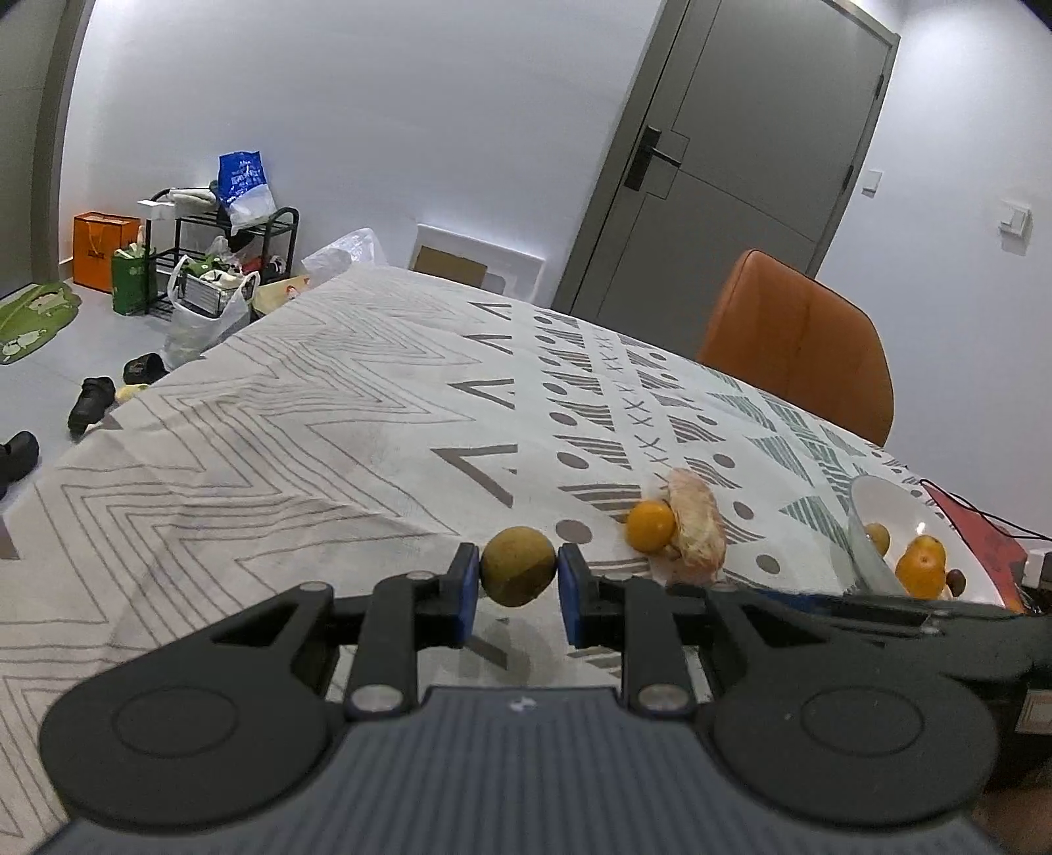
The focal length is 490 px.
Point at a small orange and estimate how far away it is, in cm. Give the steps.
Location: (651, 521)
Edge pixels: (650, 500), (650, 552)
Size in the image = 552 - 500 = 52 px
True size: about 2.5 cm
Depth = focal length * true size / size in the image = 490 * 2.5 / 52 = 23.6 cm
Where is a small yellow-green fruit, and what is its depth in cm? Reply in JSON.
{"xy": [517, 568], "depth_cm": 14.1}
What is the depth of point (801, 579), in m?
0.245
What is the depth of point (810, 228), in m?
1.437
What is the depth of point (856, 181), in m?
1.291
